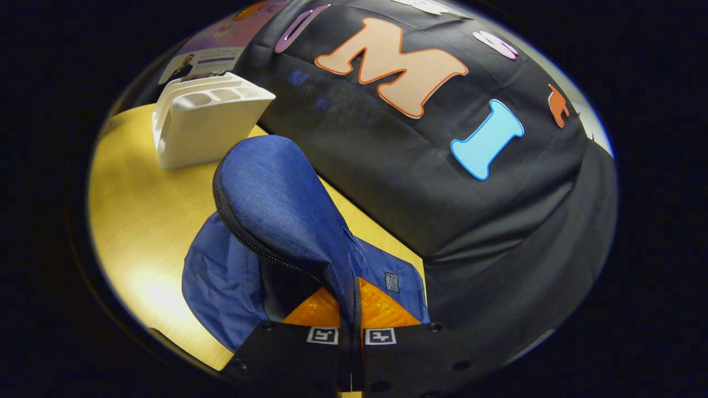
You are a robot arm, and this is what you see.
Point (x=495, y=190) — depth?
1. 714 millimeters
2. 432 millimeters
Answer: 2
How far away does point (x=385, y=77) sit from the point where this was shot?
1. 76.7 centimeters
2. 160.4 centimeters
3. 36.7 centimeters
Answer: 3
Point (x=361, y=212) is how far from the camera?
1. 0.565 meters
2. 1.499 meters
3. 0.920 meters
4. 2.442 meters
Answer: 1
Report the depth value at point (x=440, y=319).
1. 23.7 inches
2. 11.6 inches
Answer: 1
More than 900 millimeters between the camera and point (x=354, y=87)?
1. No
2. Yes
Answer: 1
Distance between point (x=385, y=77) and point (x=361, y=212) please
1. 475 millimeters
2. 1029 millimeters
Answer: 1
